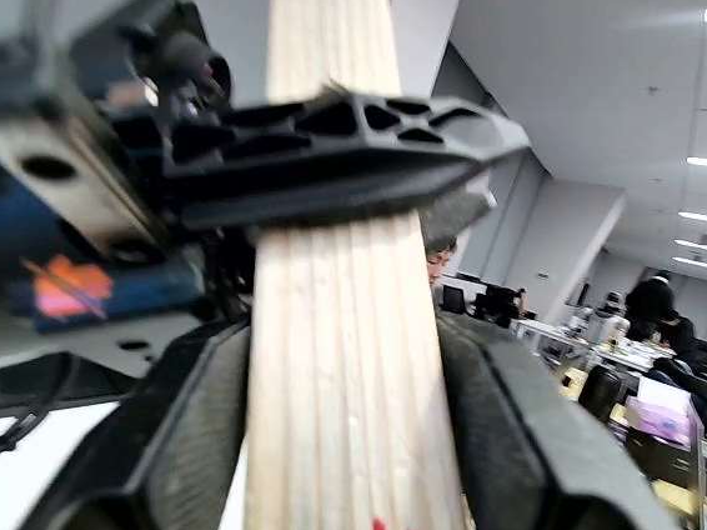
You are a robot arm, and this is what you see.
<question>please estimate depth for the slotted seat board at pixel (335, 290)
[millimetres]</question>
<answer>About 85 millimetres</answer>
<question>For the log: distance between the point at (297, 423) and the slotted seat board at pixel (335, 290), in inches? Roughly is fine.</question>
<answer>About 1 inch</answer>
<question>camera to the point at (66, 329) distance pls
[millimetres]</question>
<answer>About 89 millimetres</answer>
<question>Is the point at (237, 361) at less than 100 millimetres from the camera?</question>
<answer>Yes</answer>
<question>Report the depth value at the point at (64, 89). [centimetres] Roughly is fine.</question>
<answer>About 6 centimetres</answer>
